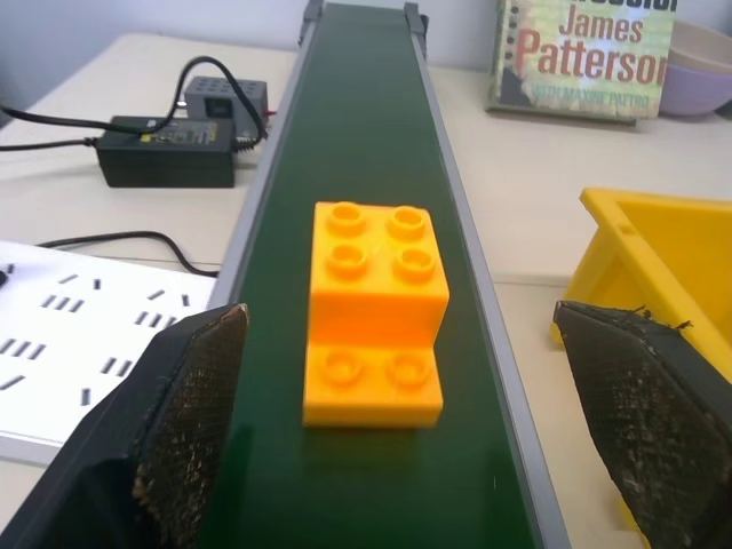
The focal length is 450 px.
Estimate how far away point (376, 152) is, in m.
0.235
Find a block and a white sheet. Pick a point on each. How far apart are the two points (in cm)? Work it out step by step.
Block: pixel (375, 310), depth ≈ 10.5 cm
White sheet: pixel (68, 333), depth ≈ 19.0 cm
Difference in the image plane ≈ 13.0 cm
Depth difference = 19.0 − 10.5 = 8.5 cm
Total distance = √(difference in the image plane² + depth difference²) = √(13.0² + 8.5²) = 15.5 cm
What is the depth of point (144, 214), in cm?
29.9
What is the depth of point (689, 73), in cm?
47.3
